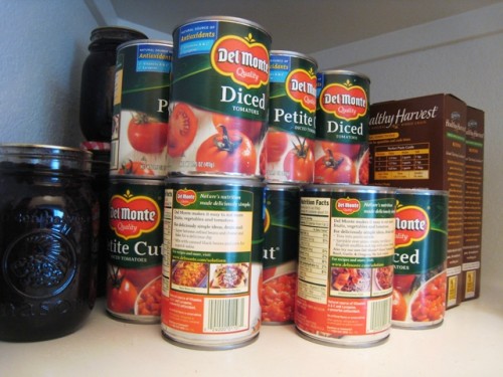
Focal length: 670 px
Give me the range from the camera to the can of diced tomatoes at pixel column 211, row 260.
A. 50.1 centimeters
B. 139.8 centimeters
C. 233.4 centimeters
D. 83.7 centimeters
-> A.
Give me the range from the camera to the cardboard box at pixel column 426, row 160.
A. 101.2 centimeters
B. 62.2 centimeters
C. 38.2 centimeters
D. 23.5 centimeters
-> B.
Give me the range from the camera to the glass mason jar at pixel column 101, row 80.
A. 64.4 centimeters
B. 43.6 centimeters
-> A.
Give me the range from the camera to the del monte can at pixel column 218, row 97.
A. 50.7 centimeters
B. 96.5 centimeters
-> A.
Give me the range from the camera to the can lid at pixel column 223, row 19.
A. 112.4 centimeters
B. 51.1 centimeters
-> B.
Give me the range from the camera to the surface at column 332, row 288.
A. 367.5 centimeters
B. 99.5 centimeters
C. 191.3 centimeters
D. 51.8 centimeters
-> D.
